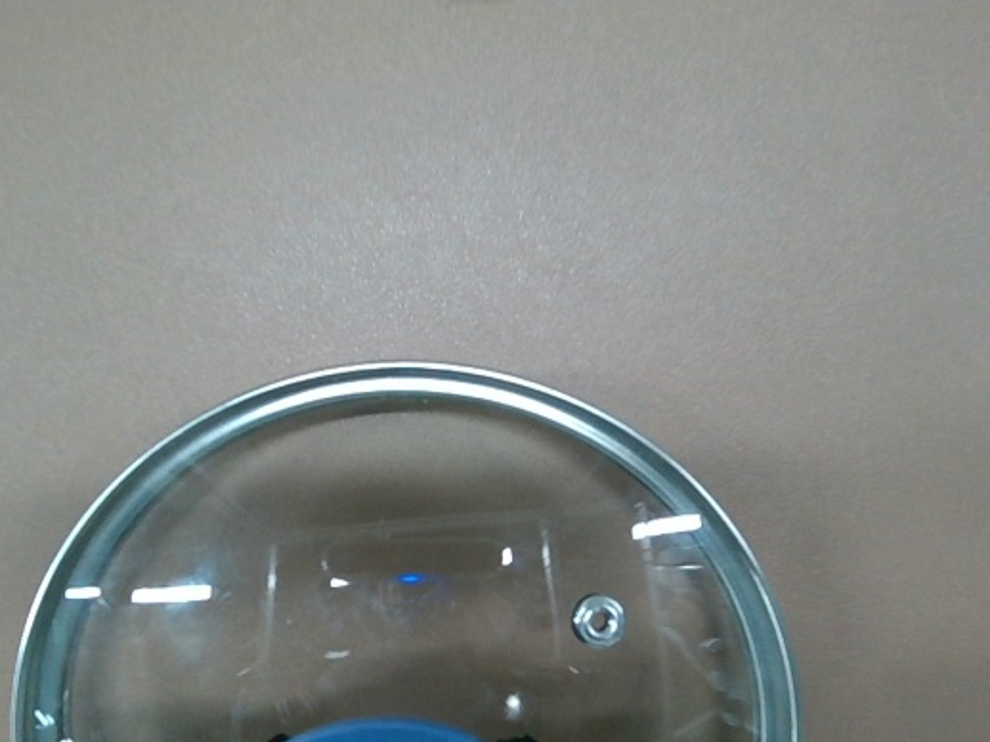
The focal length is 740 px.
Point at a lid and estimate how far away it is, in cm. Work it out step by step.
Pixel: (385, 540)
Edge pixels: (38, 593), (772, 605)
Size in the image = sqrt((772 - 38)^2 + (605 - 593)^2) = 734 px
Physical size ≈ 17.2 cm
Depth = focal length * physical size / size in the image = 740 * 17.2 / 734 = 17.3 cm
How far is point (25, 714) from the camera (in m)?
0.172
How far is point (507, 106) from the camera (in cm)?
16.9
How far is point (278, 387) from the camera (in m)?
0.169
